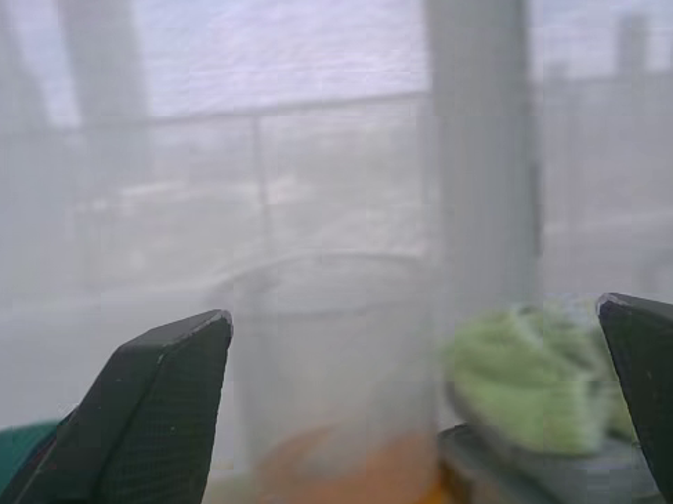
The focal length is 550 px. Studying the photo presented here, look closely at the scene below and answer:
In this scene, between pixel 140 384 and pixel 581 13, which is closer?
pixel 140 384

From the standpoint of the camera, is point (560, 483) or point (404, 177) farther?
point (404, 177)

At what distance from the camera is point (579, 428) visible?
355 millimetres

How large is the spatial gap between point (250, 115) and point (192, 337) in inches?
19.56

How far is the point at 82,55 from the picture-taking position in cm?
51.9

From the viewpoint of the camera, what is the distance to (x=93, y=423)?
6.4 cm

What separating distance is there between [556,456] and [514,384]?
57 mm

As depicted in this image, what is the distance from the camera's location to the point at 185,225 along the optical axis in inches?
22.03

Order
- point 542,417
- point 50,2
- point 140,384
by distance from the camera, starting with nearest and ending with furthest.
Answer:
point 140,384
point 542,417
point 50,2

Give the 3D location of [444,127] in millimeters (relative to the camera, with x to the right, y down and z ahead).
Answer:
(118, -135, 595)

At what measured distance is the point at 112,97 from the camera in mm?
528

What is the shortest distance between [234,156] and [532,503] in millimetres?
411

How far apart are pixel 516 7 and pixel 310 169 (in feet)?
0.94

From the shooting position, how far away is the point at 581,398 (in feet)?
1.17

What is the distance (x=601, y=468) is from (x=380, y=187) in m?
0.35

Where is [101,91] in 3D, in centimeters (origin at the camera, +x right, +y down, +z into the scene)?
(-22.0, -15.0, 52.6)

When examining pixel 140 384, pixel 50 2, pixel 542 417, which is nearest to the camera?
pixel 140 384

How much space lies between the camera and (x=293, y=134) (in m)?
0.57

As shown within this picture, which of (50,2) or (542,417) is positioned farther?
(50,2)

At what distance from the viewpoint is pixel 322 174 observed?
57.8cm

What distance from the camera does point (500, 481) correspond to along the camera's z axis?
1.367ft

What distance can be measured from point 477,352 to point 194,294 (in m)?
0.30

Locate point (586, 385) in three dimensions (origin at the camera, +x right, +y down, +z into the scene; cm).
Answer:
(18.3, 9.8, 38.6)
